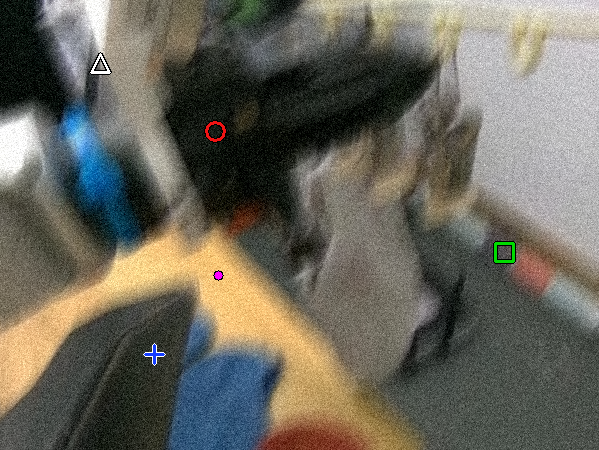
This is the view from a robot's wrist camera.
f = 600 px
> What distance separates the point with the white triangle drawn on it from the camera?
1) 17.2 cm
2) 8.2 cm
1)
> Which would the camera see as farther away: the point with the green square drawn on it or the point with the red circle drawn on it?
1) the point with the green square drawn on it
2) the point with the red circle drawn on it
1)
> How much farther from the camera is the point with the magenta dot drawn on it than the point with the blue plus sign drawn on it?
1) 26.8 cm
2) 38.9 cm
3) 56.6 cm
2)
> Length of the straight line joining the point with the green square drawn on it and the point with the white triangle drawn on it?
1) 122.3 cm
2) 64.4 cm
1)
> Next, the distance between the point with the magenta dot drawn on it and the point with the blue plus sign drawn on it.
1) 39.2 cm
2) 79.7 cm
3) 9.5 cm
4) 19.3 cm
1)
